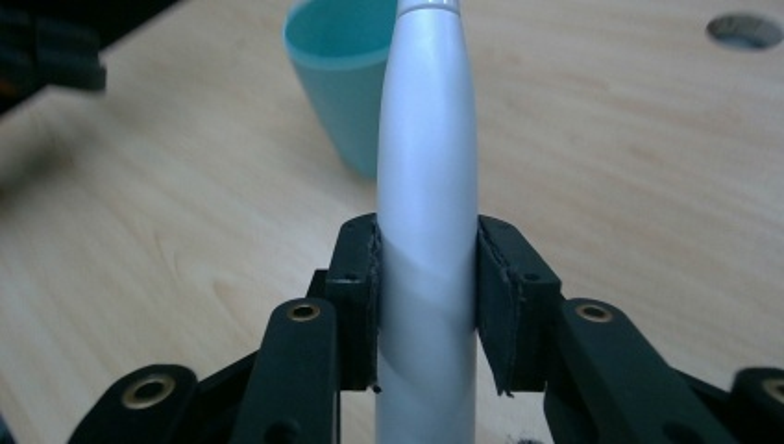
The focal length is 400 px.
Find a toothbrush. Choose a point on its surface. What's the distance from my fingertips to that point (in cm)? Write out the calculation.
Where the fingertips would meet: at (423, 245), depth ~ 11.2 cm
Toothbrush: at (426, 195), depth ~ 9.1 cm
Ahead = object depth - fingertip depth = 9.1 - 11.2 = -2.1 cm
Right of the fingertips ~ -0.1 cm
Down from the fingertips ~ -1.2 cm
Total distance = sqrt(ahead**2 + right**2 + down**2) = sqrt((-2.1)**2 + (-0.1)**2 + (-1.2)**2) = 2.4 cm
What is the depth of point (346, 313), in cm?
7.5
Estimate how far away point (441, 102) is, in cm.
9.2
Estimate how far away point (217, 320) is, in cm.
24.3
